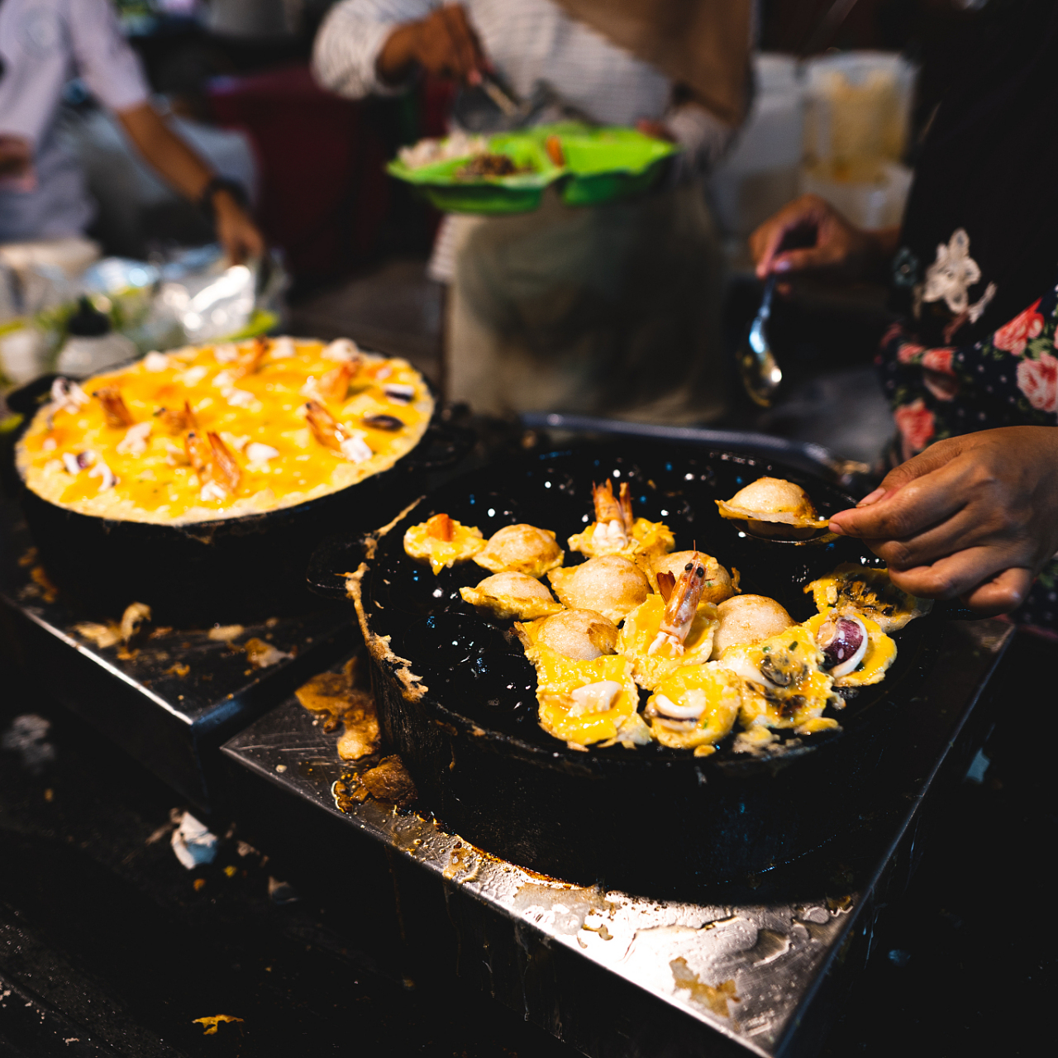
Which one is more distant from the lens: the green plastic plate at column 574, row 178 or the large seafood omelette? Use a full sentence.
Measured from the camera, the farther of the green plastic plate at column 574, row 178 and the large seafood omelette is the green plastic plate.
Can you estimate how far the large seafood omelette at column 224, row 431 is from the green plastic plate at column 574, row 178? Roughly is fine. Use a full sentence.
The 3D distance between the green plastic plate at column 574, row 178 and the large seafood omelette at column 224, row 431 comes to 0.44 metres.
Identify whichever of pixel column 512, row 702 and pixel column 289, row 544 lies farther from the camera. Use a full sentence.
Of pixel column 512, row 702 and pixel column 289, row 544, the more remote from the camera is pixel column 289, row 544.
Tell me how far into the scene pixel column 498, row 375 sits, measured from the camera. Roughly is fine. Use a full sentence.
Relative to the camera, pixel column 498, row 375 sits at a depth of 1.45 metres.
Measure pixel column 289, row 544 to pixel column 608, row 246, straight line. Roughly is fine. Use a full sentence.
Pixel column 289, row 544 and pixel column 608, row 246 are 0.80 metres apart.
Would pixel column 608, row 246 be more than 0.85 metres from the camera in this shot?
Yes.
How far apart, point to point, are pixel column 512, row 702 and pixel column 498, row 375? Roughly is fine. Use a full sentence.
Pixel column 498, row 375 lies at a distance from pixel column 512, row 702 of about 0.96 metres.
